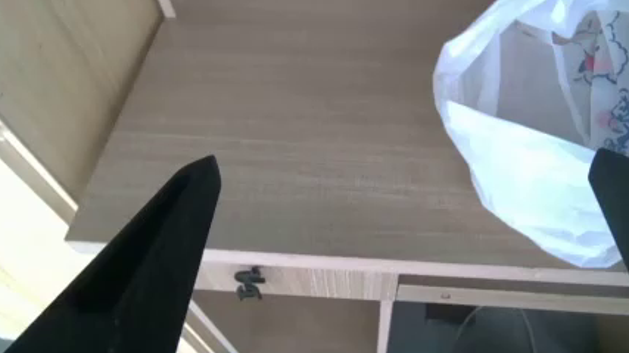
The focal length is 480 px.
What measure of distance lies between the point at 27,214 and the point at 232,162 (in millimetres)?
222

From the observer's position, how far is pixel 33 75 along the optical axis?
46.8cm

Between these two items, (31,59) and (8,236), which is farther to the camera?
(8,236)

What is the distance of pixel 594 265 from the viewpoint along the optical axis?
403 millimetres

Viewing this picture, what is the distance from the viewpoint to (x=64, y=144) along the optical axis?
51.6cm

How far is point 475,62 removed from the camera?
1.637 ft

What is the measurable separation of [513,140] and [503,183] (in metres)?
0.038

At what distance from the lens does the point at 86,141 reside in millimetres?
548

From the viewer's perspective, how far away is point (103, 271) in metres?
0.090

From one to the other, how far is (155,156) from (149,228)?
0.448 metres

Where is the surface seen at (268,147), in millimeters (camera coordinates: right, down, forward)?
(-48, -29, 525)

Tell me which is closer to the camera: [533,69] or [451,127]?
[451,127]

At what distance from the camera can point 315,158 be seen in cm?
51.3

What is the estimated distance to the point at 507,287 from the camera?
0.518m

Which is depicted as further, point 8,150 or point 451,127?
point 8,150

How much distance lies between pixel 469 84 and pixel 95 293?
0.469 m

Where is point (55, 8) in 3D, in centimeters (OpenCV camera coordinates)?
(-24.2, -15.7, 48.4)
